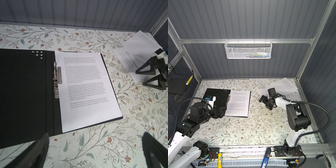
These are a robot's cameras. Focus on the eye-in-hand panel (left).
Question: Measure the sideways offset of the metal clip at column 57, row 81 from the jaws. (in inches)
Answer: 5.1 inches to the left.

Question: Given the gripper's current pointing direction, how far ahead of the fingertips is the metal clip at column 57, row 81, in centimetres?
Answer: 24.3 centimetres.

